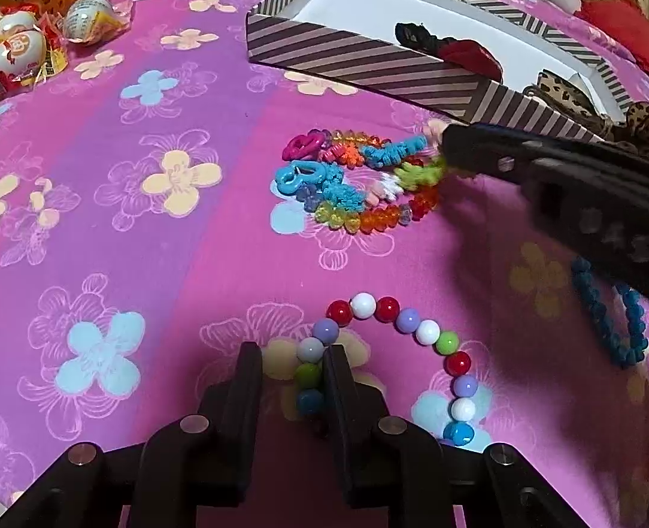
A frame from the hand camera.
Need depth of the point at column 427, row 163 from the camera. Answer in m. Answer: 0.183 metres.
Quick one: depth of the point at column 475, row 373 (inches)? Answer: The point at column 475, row 373 sits about 5.3 inches away.
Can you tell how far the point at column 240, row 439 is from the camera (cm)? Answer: Looks like 6.9 centimetres.
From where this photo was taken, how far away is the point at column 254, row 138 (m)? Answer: Looks like 0.180 metres.
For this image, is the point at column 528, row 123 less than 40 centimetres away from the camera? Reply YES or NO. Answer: YES
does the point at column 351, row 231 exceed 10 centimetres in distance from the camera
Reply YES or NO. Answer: YES
